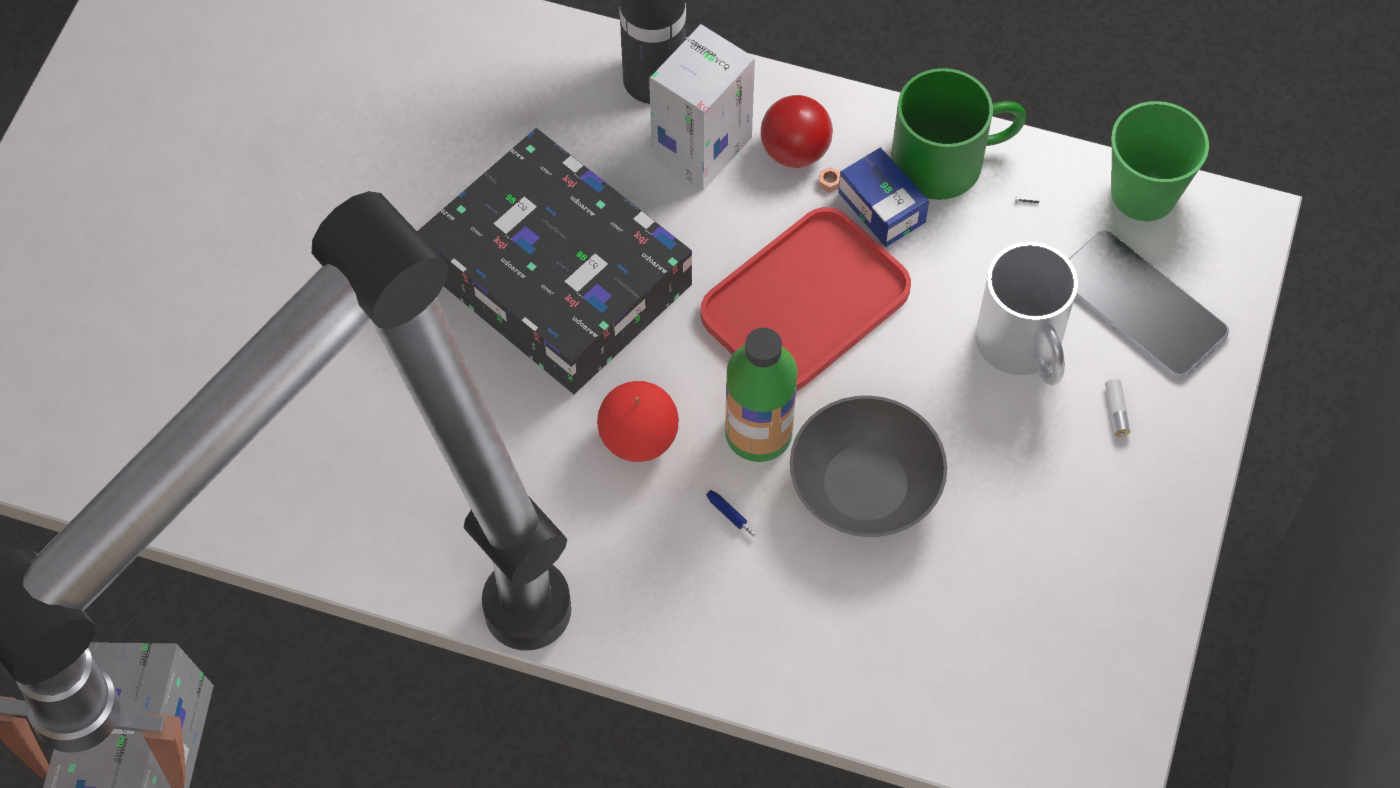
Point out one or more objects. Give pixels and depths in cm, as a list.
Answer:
- box (557,259): 203.5 cm

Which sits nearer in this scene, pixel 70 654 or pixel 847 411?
pixel 70 654

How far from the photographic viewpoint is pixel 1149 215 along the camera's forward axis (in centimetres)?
211.5

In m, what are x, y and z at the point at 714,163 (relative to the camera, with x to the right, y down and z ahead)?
(0.013, -0.211, 2.124)

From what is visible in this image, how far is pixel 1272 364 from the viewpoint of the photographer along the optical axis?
285.3cm

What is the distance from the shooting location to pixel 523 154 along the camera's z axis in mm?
2087

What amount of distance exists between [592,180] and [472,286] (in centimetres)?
14.7

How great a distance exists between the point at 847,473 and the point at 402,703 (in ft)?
2.764

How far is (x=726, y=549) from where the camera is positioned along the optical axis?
1.972 metres

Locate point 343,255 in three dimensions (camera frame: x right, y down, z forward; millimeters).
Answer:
(-207, -80, 1347)

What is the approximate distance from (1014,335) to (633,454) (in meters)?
0.343

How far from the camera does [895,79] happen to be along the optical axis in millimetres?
3052

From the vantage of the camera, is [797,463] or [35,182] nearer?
[797,463]

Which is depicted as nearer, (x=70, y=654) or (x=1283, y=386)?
(x=70, y=654)

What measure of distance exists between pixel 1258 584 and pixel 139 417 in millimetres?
1348

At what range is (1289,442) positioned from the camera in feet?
9.195

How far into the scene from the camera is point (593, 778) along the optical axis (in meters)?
2.603

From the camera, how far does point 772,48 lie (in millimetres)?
3075
